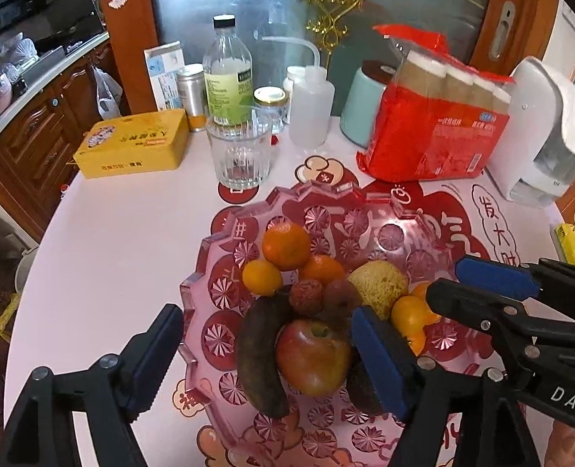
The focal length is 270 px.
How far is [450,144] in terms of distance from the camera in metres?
0.328

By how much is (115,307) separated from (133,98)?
39.8 cm

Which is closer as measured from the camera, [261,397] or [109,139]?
[261,397]

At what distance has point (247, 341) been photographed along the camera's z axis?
0.194 metres

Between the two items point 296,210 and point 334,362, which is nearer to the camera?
point 334,362

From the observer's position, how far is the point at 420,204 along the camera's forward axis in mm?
368

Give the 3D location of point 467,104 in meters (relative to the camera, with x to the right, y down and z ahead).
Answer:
(0.260, -0.182, 0.278)

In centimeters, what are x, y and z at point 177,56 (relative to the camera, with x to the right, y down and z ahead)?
(-18.0, -30.7, 34.9)

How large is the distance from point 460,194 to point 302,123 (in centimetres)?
30.1

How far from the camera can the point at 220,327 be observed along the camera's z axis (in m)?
0.208

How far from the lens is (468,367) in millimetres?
177

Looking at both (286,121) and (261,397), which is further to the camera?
(286,121)

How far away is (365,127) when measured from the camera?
384mm

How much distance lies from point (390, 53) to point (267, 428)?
1.871 feet

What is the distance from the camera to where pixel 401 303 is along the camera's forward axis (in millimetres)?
202

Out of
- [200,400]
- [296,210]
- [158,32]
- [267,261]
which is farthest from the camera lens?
[158,32]

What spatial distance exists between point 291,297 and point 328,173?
0.223 m

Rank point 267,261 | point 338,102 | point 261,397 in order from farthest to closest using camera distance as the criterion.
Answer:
point 338,102
point 267,261
point 261,397

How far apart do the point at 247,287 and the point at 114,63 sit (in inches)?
74.54

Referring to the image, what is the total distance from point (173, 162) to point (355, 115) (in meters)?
0.292

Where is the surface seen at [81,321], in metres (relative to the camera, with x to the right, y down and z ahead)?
(-0.237, 0.103, 0.225)

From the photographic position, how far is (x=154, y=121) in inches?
13.92

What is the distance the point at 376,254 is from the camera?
0.919 feet
